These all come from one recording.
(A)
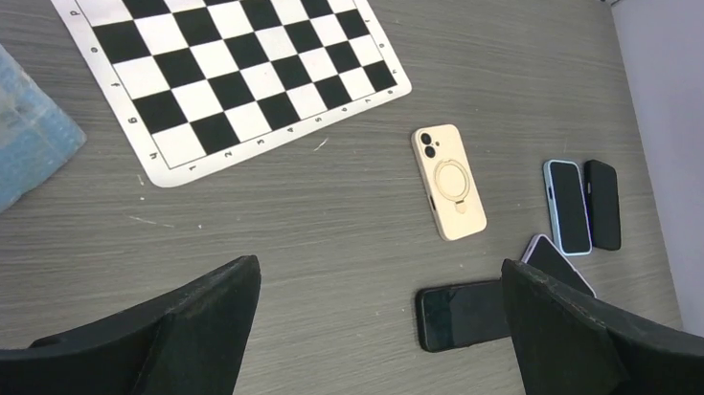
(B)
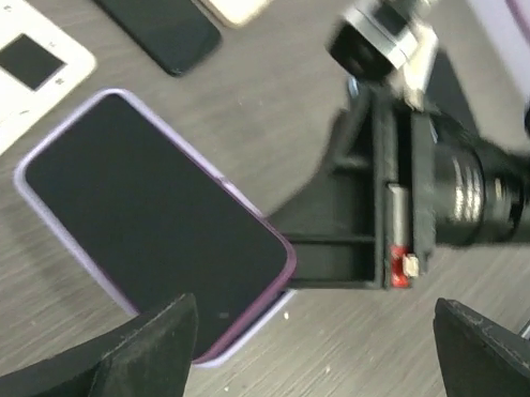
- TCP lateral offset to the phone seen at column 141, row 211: left 8 centimetres
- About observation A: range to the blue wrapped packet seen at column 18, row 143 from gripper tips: 30 centimetres
